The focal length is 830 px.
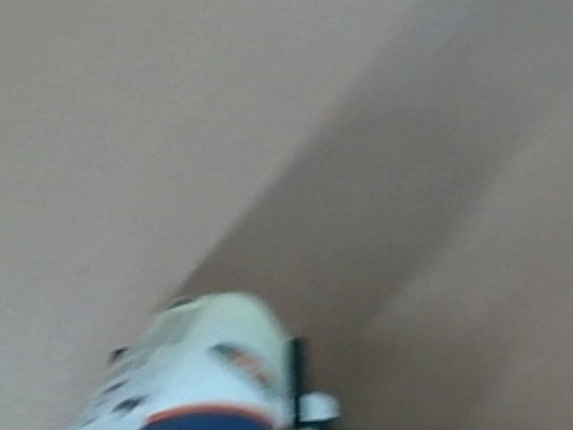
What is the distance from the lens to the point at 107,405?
0.24 meters

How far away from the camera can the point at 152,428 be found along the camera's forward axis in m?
0.21

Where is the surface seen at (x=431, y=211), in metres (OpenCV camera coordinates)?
(0.070, -0.002, 0.393)

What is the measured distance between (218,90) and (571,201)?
177 millimetres

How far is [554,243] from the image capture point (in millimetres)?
391

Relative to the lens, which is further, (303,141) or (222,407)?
(303,141)

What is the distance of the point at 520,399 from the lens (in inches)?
15.93

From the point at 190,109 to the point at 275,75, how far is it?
0.04m

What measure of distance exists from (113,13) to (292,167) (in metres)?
0.11

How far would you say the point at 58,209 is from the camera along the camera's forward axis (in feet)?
1.32

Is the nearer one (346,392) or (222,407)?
(222,407)

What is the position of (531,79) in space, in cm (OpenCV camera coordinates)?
(11.6, -6.4, 38.0)

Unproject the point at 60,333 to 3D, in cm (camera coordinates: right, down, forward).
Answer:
(-10.8, 5.7, 41.2)

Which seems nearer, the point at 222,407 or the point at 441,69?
the point at 222,407

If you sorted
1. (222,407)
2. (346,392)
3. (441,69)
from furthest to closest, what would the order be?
1. (346,392)
2. (441,69)
3. (222,407)

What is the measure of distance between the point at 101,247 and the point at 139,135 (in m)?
0.06

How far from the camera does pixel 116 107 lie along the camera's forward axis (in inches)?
15.50

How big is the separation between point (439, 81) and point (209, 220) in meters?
0.13

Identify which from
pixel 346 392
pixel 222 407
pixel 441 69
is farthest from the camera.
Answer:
pixel 346 392

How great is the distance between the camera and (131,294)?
0.41 m

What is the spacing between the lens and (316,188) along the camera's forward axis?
39.4 centimetres

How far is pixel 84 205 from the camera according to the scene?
40.1 centimetres
